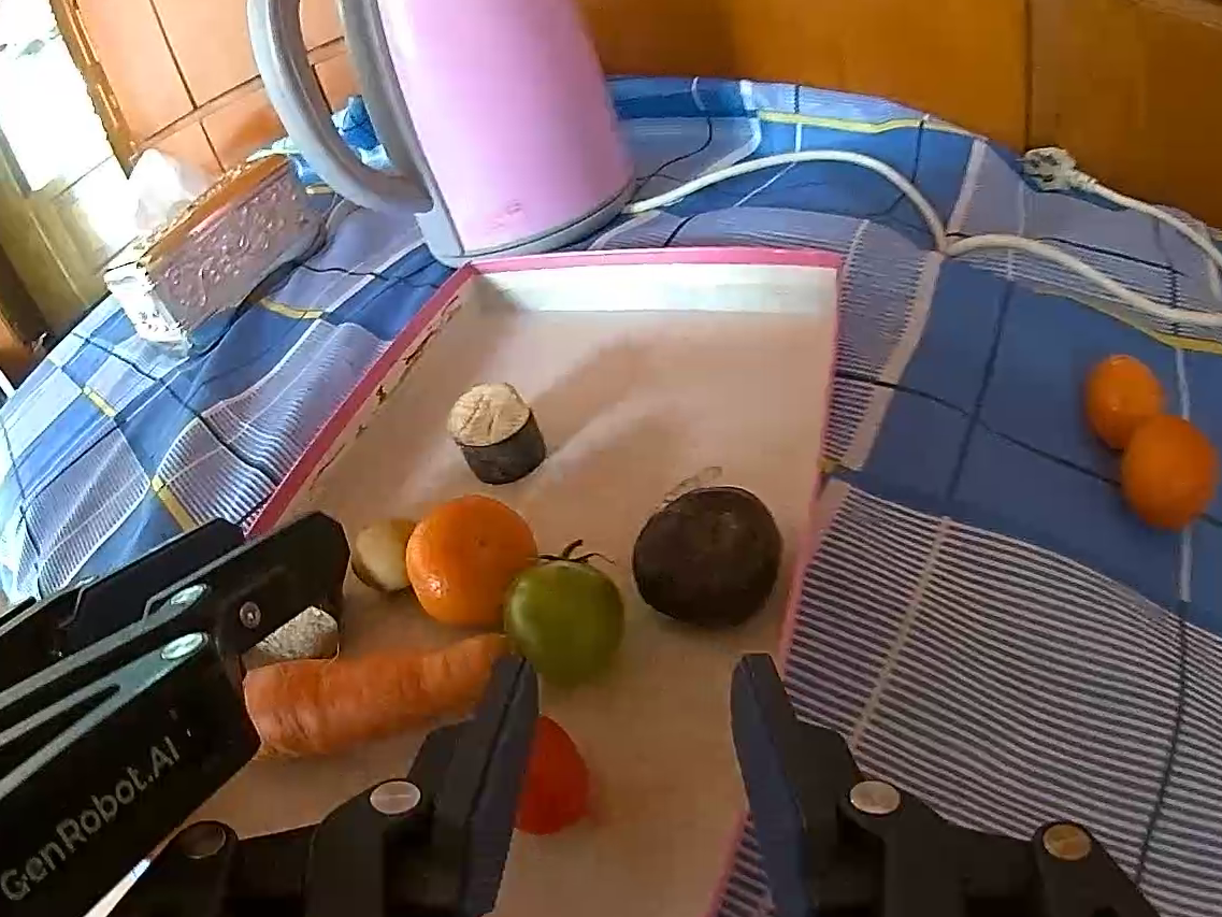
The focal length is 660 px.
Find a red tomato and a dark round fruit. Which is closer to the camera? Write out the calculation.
Red tomato: at (556, 777), depth: about 14.7 cm
Dark round fruit: at (705, 557), depth: about 17.8 cm
Depths: 14.7 < 17.8
Answer: red tomato
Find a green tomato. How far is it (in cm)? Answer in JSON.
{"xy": [563, 620], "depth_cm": 16.7}
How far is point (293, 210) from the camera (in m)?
0.47
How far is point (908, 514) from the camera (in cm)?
20.6
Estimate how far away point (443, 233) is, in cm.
36.1
